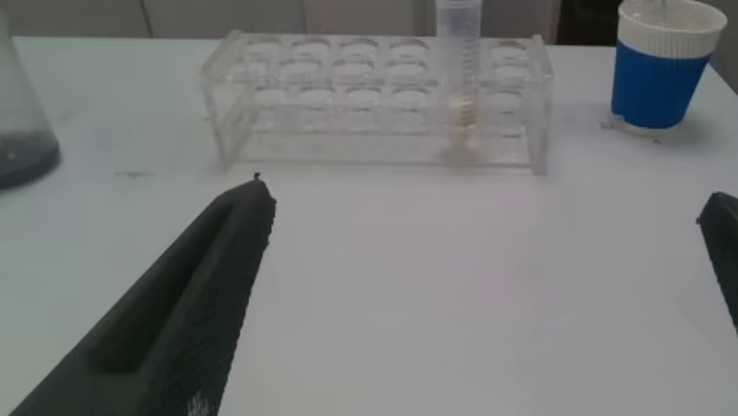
Relative to the camera, the point at (293, 86) sits at a depth of 40.6 cm.
Of the point at (101, 383) and the point at (542, 53), the camera is farther from the point at (542, 53).
The depth of the point at (641, 315) is 29.1 cm.
The point at (216, 159) lies at roughly 44.5 cm from the camera.
